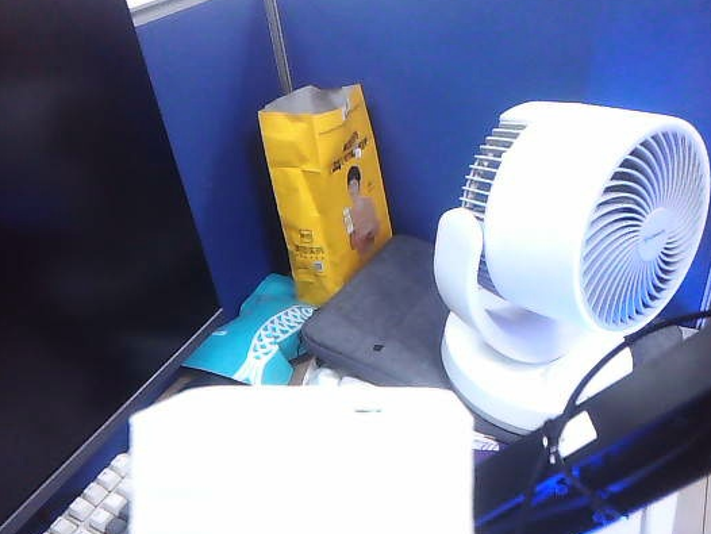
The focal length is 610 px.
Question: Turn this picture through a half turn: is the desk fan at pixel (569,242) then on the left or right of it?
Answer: Left

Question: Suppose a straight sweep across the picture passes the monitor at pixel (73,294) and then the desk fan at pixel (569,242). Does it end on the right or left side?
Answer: Right

